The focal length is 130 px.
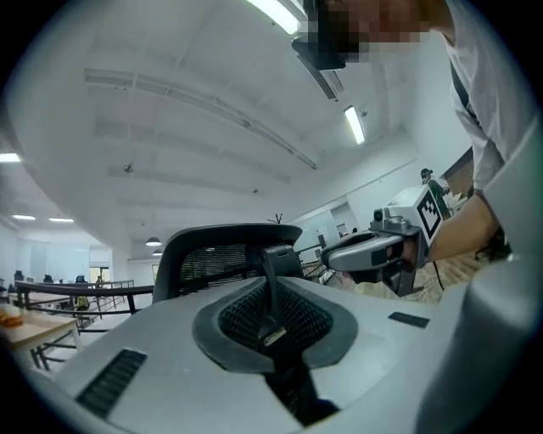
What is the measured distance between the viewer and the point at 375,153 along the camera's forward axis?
3.595m

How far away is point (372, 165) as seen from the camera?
3723 millimetres

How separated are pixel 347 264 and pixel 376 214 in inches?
4.54

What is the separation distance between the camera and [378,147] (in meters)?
3.477

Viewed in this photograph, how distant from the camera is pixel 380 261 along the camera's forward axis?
0.107 meters

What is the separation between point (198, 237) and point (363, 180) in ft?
17.452

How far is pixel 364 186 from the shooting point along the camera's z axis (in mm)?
4019

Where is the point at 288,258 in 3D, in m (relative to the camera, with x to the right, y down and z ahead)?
(0.028, 0.073, 0.215)

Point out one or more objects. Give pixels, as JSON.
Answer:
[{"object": "table", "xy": [25, 326]}]

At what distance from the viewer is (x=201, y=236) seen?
0.169 meters

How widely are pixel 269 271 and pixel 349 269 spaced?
4.65 inches

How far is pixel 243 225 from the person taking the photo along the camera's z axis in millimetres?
198

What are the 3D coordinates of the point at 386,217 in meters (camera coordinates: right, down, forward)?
(0.172, 0.002, 0.155)

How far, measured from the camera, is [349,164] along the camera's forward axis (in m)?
4.235

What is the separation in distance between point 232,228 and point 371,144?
5.681 metres
